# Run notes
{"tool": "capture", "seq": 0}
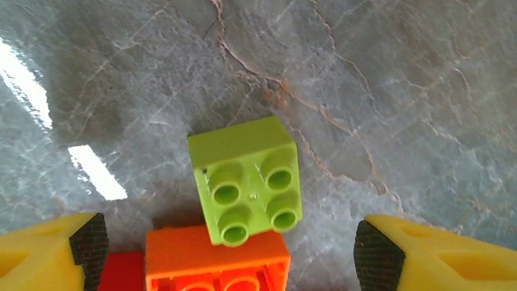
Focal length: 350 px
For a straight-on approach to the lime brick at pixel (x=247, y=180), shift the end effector 0.005 m to the right and 0.004 m up.
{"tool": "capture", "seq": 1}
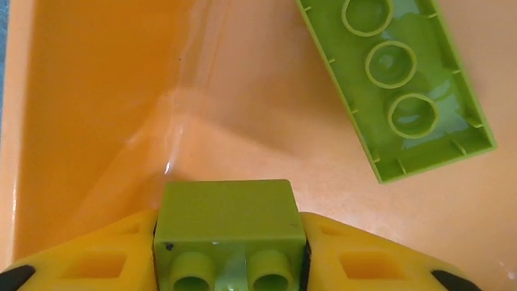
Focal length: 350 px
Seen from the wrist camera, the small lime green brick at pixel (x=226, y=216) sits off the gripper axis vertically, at 0.016 m up.
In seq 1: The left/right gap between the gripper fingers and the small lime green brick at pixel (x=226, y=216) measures 0.001 m to the left.
